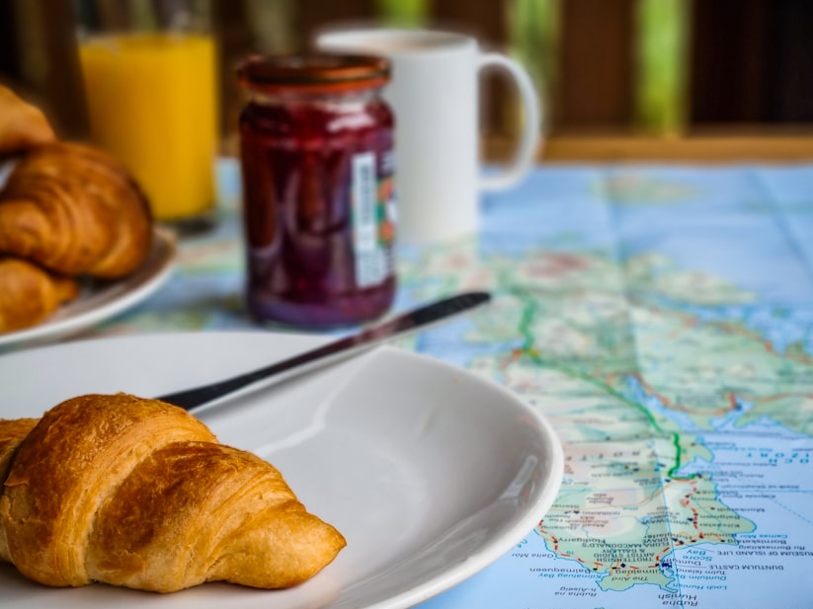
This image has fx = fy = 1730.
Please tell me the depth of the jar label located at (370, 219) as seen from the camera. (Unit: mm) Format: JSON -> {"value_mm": 710}
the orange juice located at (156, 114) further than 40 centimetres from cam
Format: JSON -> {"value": true}
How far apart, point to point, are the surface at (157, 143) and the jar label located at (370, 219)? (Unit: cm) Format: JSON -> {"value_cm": 18}
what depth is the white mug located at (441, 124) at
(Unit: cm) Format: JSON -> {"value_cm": 82}
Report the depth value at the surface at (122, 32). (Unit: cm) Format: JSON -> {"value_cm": 85}
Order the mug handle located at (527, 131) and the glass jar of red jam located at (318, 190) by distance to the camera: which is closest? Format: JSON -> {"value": "glass jar of red jam"}
